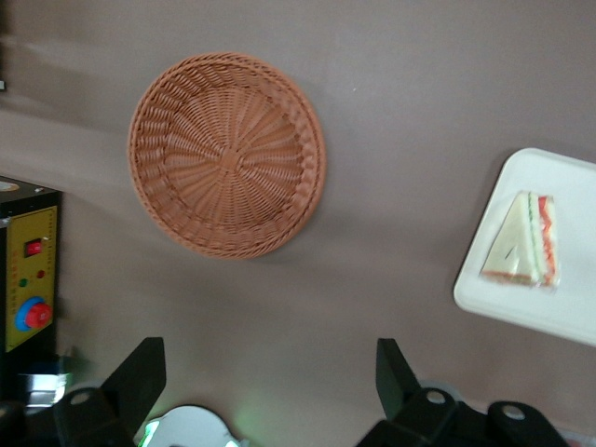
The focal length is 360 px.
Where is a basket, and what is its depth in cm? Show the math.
Pixel: (225, 154)
Endpoints: (147, 90), (307, 220)
Size in pixels = sqrt((307 - 147)^2 + (220 - 90)^2) = 206 px
Real size ≈ 29.0 cm
Depth = focal length * real size / size in pixels = 360 * 29.0 / 206 = 50.7 cm
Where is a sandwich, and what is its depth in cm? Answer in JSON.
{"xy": [521, 244], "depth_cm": 55.2}
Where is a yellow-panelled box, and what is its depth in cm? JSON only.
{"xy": [28, 270], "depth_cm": 57.0}
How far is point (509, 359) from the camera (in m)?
0.609
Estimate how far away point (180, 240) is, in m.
0.553
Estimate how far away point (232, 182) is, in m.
0.566
